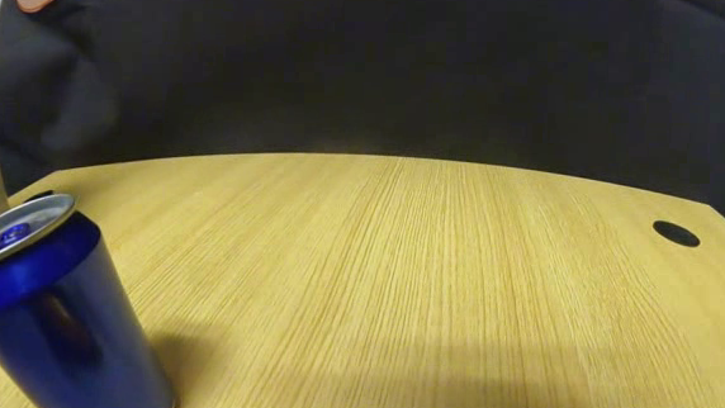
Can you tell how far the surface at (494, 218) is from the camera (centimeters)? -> Somewhere near 33.1 cm.
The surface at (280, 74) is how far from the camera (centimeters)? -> 44.0 cm from the camera.
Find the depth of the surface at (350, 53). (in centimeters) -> 41.4 cm, roughly.
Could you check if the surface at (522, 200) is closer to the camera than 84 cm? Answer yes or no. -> Yes.
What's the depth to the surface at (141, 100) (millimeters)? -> The depth is 483 mm.
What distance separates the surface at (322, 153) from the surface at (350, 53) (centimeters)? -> 14.6 cm
